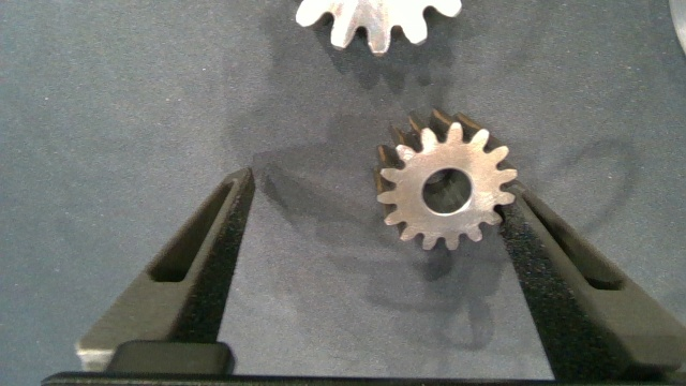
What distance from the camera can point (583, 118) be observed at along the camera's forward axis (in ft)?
0.397

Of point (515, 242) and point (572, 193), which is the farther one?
point (572, 193)

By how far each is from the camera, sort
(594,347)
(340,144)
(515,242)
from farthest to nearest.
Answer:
(340,144) → (515,242) → (594,347)

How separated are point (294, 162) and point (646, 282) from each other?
15.8 centimetres

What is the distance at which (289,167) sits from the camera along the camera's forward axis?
13.0 centimetres

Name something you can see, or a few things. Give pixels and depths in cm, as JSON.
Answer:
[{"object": "smaller gear", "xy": [445, 190], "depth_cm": 11.3}]

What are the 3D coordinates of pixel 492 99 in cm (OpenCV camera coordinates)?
(5.1, -3.2, 11.9)

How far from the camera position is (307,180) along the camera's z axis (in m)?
0.132

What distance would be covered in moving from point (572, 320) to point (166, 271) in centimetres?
9.2

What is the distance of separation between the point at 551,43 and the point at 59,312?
0.231m

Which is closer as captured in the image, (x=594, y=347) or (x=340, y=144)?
(x=594, y=347)

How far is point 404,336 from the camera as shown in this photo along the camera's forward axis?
0.533ft

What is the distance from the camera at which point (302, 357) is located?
0.169 meters

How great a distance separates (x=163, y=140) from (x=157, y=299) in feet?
0.246

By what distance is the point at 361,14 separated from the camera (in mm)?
84

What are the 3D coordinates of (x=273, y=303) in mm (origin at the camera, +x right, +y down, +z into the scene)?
(-31, 50, 156)

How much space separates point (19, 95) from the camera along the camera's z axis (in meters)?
0.122

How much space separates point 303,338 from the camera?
0.539 feet
